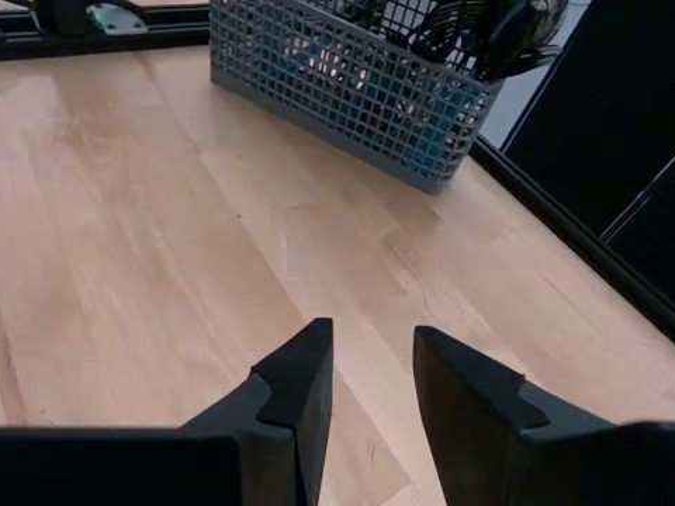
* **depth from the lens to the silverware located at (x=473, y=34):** 39.2cm
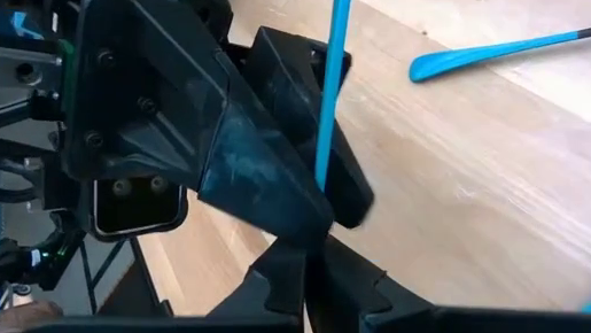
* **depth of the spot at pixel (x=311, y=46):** 14.9cm
